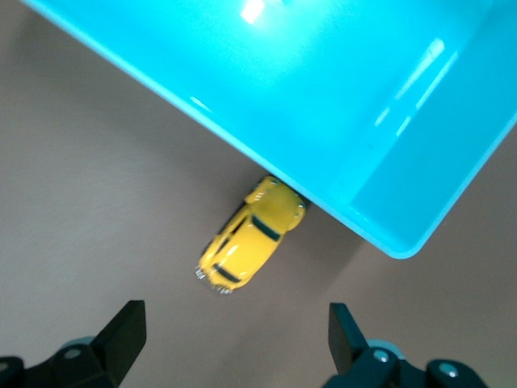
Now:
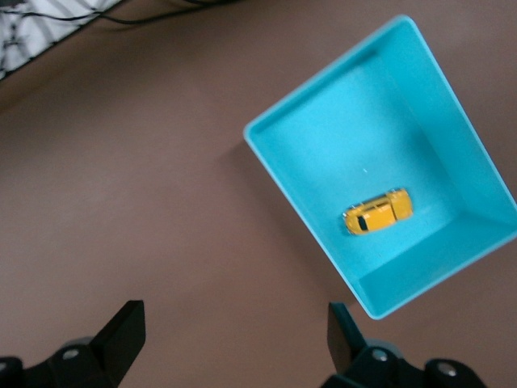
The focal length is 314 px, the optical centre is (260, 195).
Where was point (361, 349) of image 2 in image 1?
on the gripper
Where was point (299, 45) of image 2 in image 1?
out of view
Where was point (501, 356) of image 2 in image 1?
out of view
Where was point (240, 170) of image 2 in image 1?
[53, 75]
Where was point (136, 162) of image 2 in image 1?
out of view
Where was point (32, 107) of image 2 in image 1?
out of view
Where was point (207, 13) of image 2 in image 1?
out of view
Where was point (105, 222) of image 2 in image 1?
out of view
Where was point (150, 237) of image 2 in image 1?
out of view
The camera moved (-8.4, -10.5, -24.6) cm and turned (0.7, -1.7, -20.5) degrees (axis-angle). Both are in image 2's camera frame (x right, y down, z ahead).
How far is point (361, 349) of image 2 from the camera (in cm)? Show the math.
In image 1: it moves with the camera, so can't triangulate
Depth by eye ≈ 11.2 cm
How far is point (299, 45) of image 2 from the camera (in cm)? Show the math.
In image 1: out of view, so can't triangulate
Depth by eye ≈ 46.9 cm
